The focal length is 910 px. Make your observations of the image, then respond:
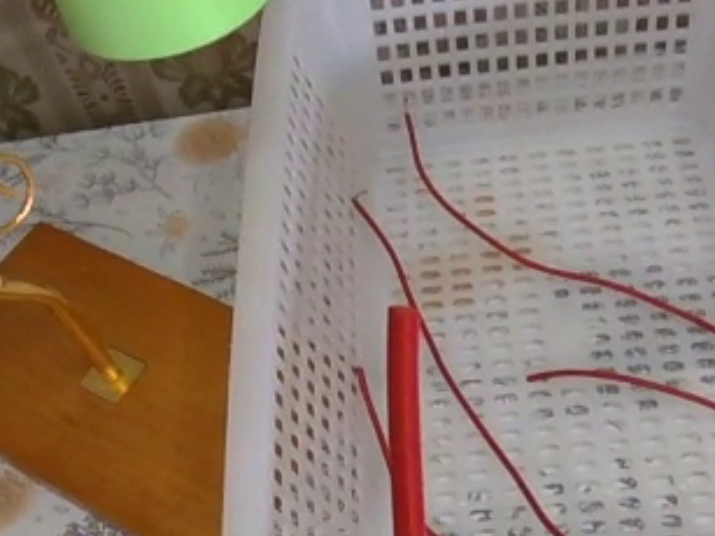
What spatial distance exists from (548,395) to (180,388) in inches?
6.85

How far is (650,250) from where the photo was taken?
1.502 ft

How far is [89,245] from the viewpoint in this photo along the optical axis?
19.55 inches

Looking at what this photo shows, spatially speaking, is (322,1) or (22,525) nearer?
(22,525)

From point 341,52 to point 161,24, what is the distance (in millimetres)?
164

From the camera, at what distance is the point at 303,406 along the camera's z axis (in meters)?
0.36

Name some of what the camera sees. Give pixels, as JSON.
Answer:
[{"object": "red cable", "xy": [406, 483]}]

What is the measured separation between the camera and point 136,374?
17.42 inches

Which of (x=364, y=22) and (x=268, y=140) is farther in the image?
(x=364, y=22)

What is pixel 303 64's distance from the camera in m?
0.46

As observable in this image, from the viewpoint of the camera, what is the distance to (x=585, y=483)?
1.275ft

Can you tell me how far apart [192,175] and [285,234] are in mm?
178

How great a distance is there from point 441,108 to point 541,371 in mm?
166

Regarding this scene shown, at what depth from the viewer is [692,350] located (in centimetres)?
41.8

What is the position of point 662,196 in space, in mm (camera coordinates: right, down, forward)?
(162, -37, 479)

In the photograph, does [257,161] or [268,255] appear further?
[257,161]

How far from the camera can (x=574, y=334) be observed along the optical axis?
434mm

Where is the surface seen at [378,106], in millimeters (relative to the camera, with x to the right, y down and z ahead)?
(12, -87, 508)
